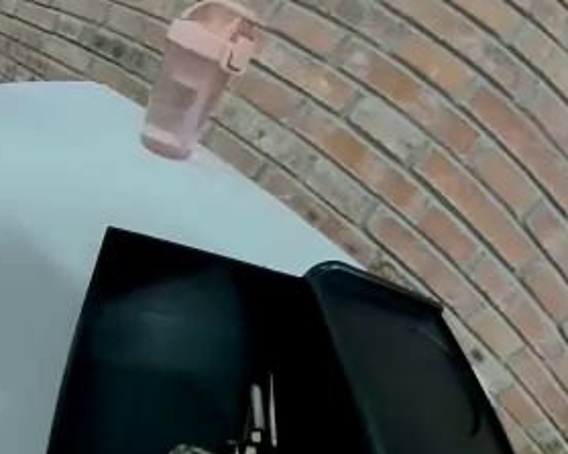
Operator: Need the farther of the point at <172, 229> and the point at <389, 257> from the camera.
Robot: The point at <389, 257>
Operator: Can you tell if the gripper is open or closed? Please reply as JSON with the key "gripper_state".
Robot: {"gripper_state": "can't tell"}
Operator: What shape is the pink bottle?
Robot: It is a tall, roughly cylindrical shape.
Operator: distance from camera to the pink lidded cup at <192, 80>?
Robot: About 34.4 centimeters
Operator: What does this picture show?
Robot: A black, box-like object and a pink lidded bottle are seen on a white surface in front of a brick wall.
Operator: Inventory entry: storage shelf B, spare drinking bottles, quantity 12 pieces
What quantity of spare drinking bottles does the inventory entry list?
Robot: 12 pieces
